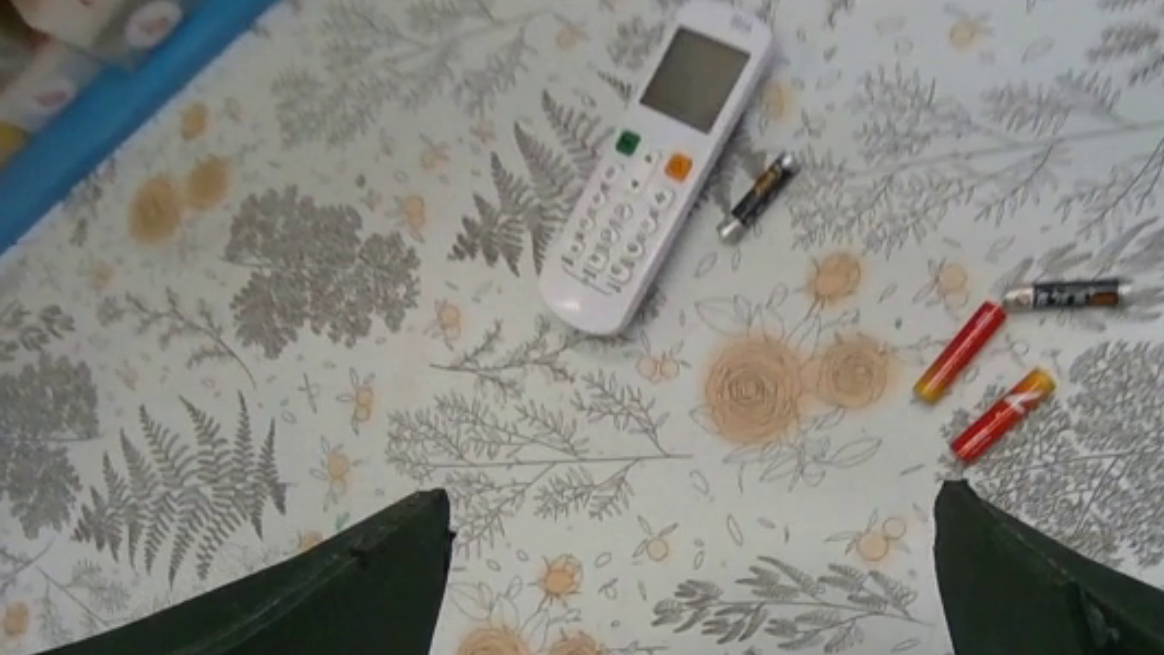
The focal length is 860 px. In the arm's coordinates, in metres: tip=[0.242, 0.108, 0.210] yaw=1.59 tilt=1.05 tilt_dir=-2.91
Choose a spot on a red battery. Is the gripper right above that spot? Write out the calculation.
Red battery: pixel (1020, 400)
Spot straight below the gripper: (872, 514)
Offset right in the picture ≈ 0.056 m
Offset up in the picture ≈ 0.041 m
Picture right, in the arm's axes = (cos(yaw), sin(yaw)) = (cos(1.59), sin(1.59)) = (-0.019, 1.000)
Picture up, in the arm's axes = (-sin(yaw), cos(yaw)) = (-1.000, -0.019)
Move = offset right × picture right + offset up × picture up = 0.056 × (-0.019, 1.000) + 0.041 × (-1.000, -0.019) = (-0.042, 0.055) m
Goal = tip + move = (0.242, 0.108) + (-0.042, 0.055) = (0.200, 0.163) m
Distance to move = √((-0.042)² + 0.055²) = 0.069 m
Lined up (within 0.02 m)? 0.069 ≥ 0.02, so no
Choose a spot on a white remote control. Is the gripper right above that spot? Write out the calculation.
White remote control: pixel (603, 260)
Spot straight below the gripper: (872, 514)
Offset right in the picture ≈ -0.102 m
Offset up in the picture ≈ 0.103 m
Picture right, in the arm's axes = (cos(yaw), sin(yaw)) = (cos(1.59), sin(1.59)) = (-0.019, 1.000)
Picture up, in the arm's axes = (-sin(yaw), cos(yaw)) = (-1.000, -0.019)
Move = offset right × picture right + offset up × picture up = -0.102 × (-0.019, 1.000) + 0.103 × (-1.000, -0.019) = (-0.101, -0.104) m
Goal = tip + move = (0.242, 0.108) + (-0.101, -0.104) = (0.141, 0.004) m
Distance to move = √((-0.101)² + (-0.104)²) = 0.145 m
Lined up (within 0.02 m)? 0.145 ≥ 0.02, so no
